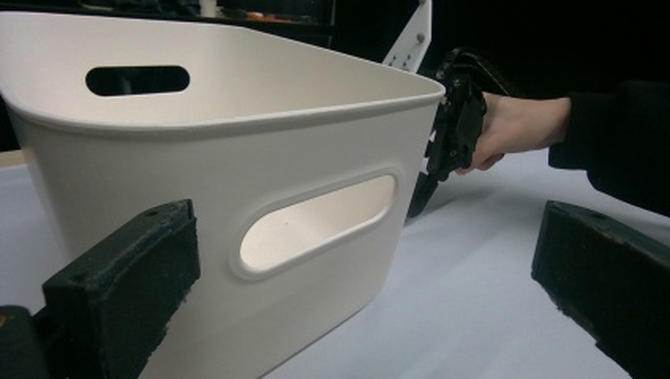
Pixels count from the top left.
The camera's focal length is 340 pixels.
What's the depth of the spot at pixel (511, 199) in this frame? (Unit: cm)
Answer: Approximately 40.5 centimetres.
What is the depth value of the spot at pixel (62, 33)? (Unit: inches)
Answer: Approximately 10.0 inches.
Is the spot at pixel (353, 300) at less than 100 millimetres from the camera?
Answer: No.
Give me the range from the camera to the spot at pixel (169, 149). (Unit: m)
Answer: Approximately 0.093 metres.
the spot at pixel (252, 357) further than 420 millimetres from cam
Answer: No.
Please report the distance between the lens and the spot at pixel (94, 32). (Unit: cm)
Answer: Approximately 26.6 centimetres.
